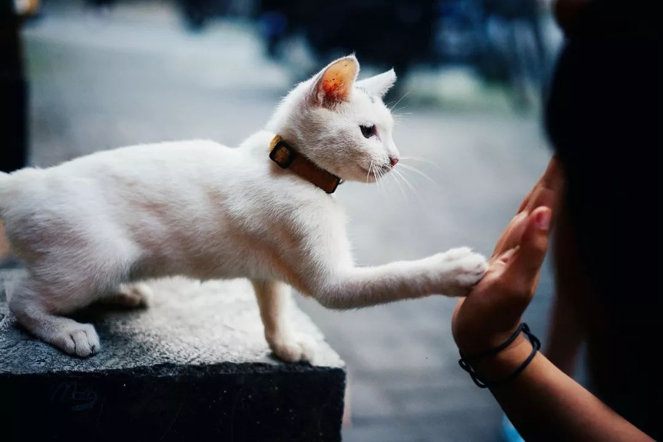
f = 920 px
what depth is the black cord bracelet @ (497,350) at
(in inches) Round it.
25 inches or so.

